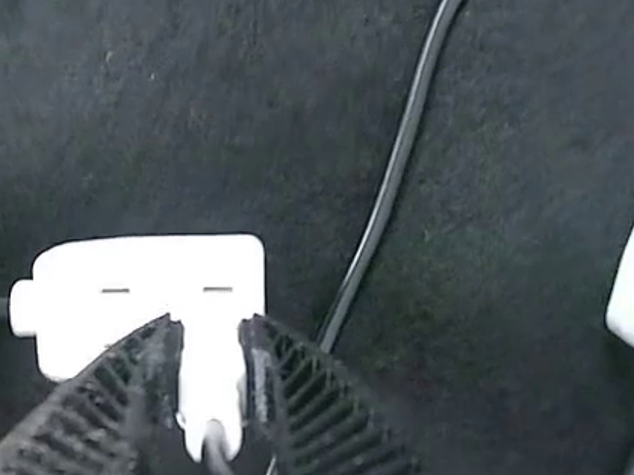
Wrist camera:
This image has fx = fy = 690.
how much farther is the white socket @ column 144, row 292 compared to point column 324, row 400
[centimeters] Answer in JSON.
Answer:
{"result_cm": 3.4}
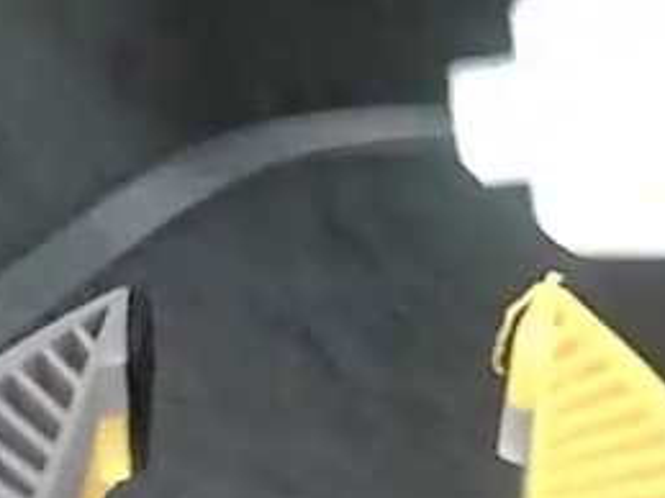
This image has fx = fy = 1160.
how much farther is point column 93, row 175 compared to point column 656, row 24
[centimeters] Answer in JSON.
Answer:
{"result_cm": 3.4}
